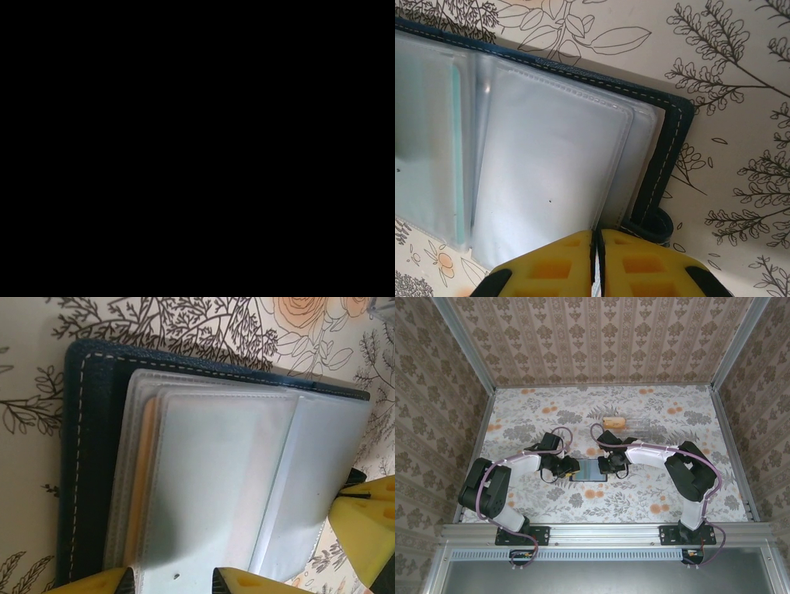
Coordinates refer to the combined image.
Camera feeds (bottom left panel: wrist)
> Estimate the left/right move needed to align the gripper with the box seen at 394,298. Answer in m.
Right by 0.107 meters.
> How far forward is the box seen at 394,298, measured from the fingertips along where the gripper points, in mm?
Around 97 millimeters.
